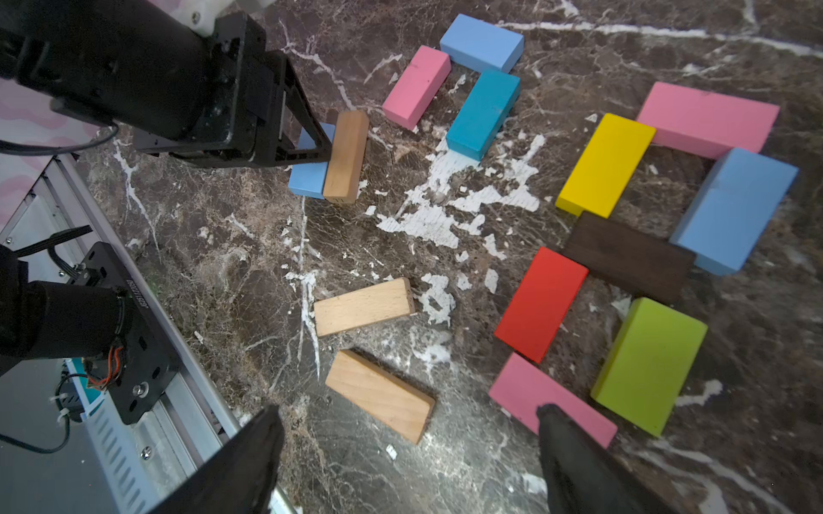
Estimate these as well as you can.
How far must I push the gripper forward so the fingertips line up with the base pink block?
Approximately 5.5 centimeters.

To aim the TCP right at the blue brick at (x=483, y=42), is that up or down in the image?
Up.

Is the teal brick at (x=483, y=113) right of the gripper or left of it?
Right.

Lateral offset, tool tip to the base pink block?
Right: 7.1 centimeters.

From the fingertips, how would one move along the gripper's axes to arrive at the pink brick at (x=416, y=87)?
Right: 0.4 centimeters, up: 9.9 centimeters, forward: 20.7 centimeters.

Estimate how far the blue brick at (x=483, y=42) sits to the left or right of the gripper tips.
Right: 5.6 centimeters.

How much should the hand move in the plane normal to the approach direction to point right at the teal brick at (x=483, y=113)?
Right: 5.3 centimeters, up: 8.2 centimeters.

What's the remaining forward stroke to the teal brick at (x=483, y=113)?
Approximately 17.3 centimeters.

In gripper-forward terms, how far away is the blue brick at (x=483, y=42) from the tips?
Approximately 21.0 centimeters.

